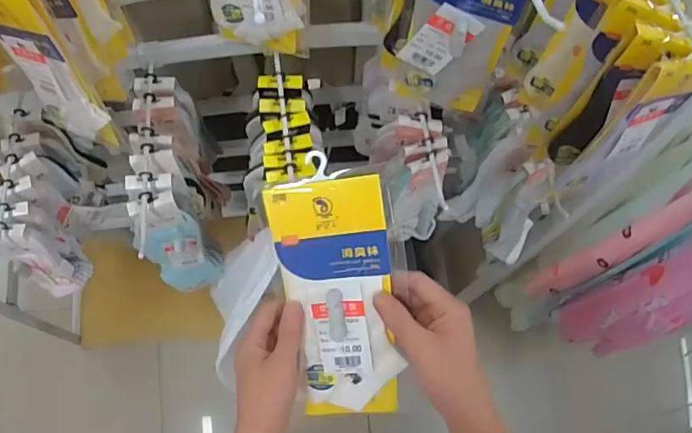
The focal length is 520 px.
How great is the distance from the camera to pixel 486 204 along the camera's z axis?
798 millimetres

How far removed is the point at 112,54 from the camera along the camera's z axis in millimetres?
520

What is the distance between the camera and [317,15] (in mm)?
701

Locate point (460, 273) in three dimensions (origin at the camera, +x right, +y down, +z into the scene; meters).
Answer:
(0.413, 0.199, 1.830)

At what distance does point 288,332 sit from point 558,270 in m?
0.749

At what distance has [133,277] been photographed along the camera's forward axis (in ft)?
4.879

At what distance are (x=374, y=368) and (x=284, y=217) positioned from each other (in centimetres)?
16.5

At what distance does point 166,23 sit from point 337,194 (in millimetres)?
596

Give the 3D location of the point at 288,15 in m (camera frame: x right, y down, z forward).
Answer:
(-0.053, -0.208, 0.511)

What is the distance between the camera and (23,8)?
0.317m

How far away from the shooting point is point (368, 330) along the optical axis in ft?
1.445

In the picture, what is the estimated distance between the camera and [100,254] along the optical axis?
4.908ft

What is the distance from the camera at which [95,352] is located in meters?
1.456

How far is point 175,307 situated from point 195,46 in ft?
3.437

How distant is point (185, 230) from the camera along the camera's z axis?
0.638 m

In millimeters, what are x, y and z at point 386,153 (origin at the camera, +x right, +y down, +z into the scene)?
(57, -86, 710)
